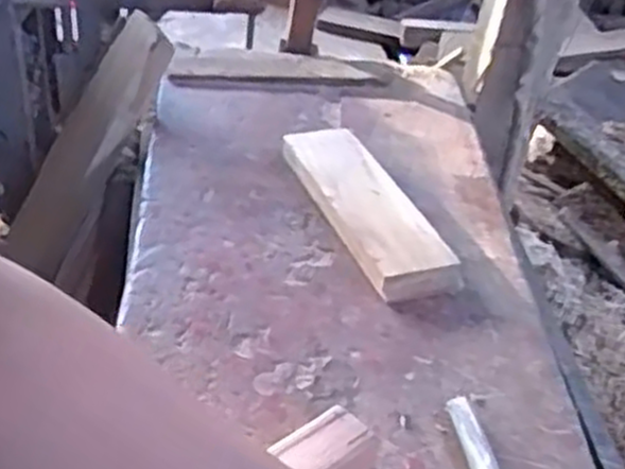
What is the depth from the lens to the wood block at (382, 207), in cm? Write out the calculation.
Opposite edges: (308, 131), (435, 296)
True size parallel to the image plane: about 27.0 cm
Apparent size = sqrt((435 - 308)^2 + (296 - 131)^2) = 208 px
Focal length: about 830 px
Depth = focal length * true size / apparent size = 830 * 27.0 / 208 = 107.7 cm
